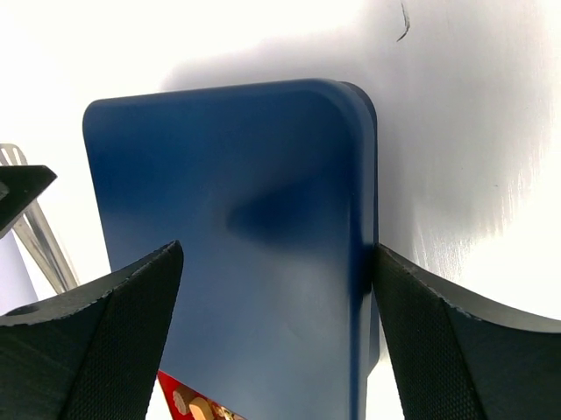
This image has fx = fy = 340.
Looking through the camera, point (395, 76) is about 16 centimetres away.
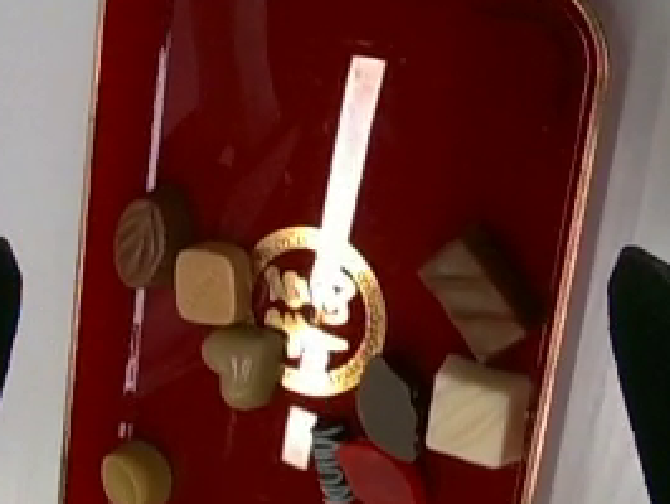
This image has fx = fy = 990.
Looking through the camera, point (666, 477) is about 13 centimetres away.
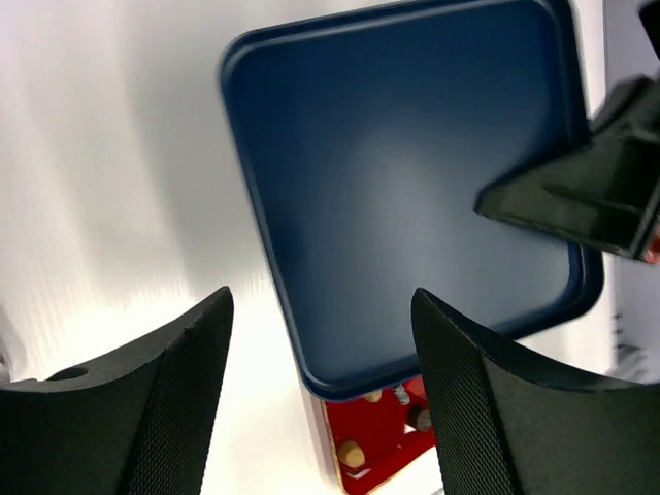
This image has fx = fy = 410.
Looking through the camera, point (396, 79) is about 20 centimetres away.
